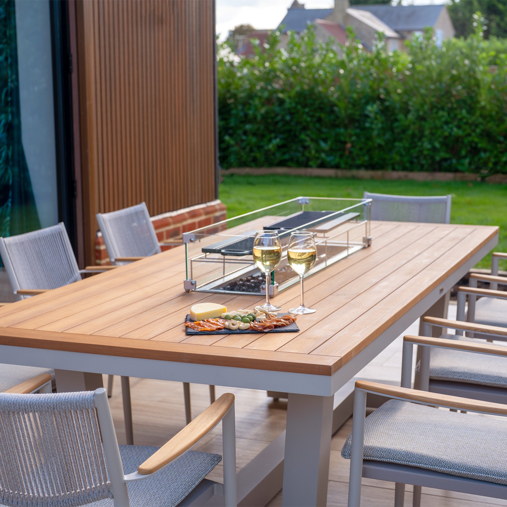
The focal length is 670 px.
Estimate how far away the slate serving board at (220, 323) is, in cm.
184.2
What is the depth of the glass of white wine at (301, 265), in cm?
195.8
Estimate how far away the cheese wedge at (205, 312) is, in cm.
195.2
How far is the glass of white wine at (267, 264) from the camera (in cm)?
192.3
